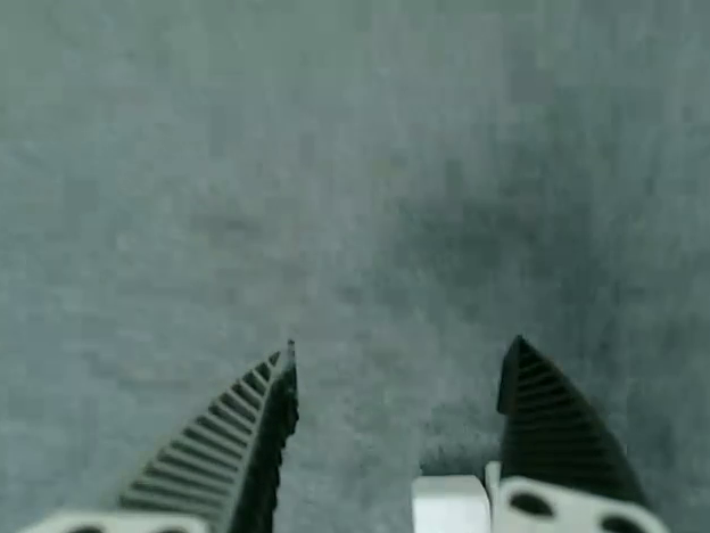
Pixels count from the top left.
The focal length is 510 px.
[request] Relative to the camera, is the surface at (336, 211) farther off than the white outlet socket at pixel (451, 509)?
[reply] Yes
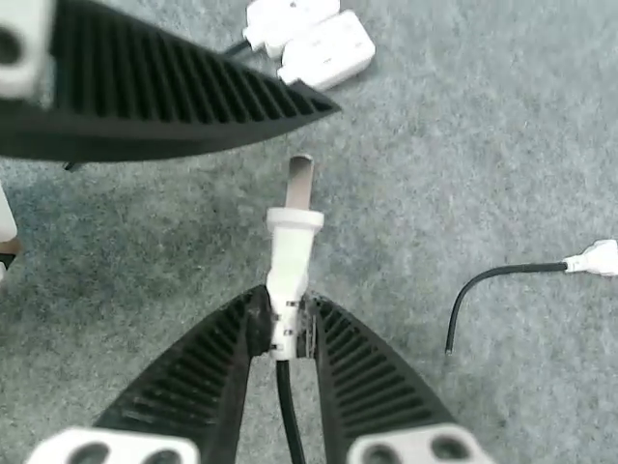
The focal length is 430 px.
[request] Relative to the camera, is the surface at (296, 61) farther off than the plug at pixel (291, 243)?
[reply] Yes
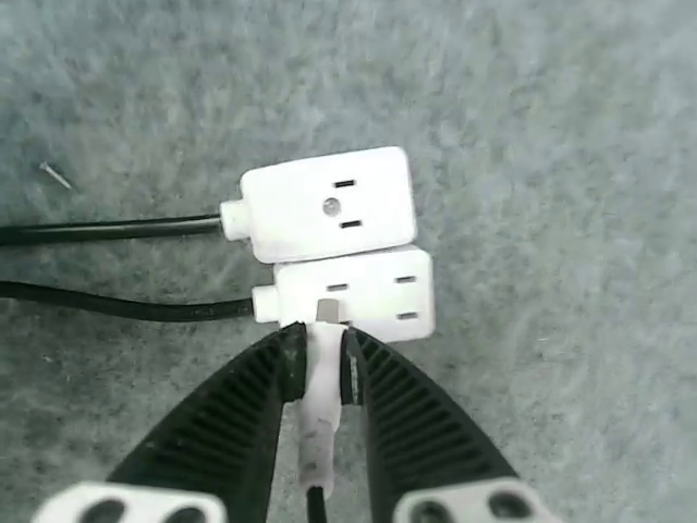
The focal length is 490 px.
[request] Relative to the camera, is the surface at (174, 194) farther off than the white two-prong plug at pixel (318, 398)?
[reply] Yes
